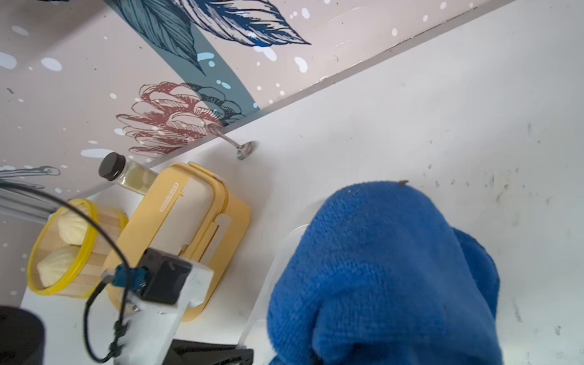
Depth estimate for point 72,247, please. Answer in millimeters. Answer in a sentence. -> Measured from the camera, point 72,247 is 559 millimeters away.
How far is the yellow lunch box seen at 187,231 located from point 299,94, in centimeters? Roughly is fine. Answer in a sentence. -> The real-world distance between the yellow lunch box seen at 187,231 and point 299,94 is approximately 30 centimeters.
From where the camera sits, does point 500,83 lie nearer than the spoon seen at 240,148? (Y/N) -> Y.
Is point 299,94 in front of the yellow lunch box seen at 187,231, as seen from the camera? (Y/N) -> N.
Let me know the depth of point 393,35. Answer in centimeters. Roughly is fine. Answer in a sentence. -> Point 393,35 sits 47 centimeters from the camera.
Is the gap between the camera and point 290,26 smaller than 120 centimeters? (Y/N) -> Y.
